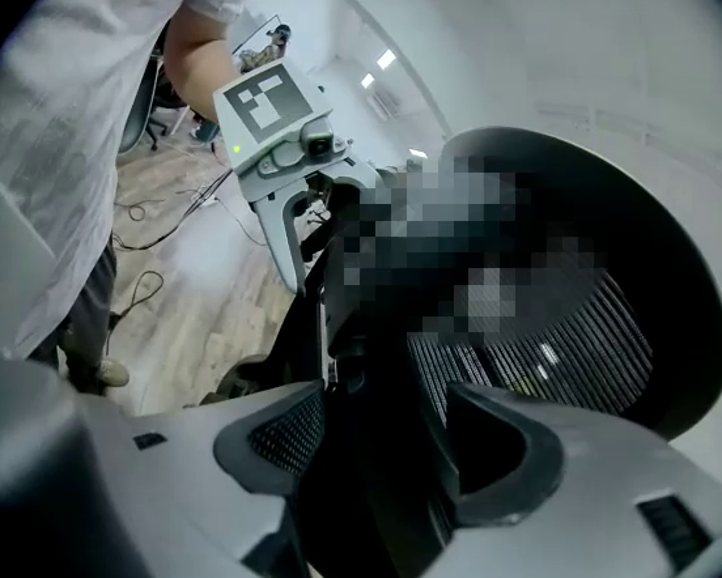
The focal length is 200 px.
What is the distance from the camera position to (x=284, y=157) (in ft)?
0.461

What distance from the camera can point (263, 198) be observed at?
0.160m

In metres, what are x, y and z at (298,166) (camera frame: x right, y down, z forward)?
(-0.055, -0.105, 0.152)

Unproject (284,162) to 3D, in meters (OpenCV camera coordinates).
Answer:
(-0.065, -0.104, 0.143)

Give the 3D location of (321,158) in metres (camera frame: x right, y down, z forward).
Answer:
(-0.037, -0.114, 0.154)

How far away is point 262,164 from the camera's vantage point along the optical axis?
0.475 feet

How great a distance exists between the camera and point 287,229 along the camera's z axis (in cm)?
16.6

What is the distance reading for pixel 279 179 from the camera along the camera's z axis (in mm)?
154

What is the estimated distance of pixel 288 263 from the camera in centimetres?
16.5

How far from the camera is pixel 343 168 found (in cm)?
16.5

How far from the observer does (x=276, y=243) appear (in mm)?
164

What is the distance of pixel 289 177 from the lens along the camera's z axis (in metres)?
0.154
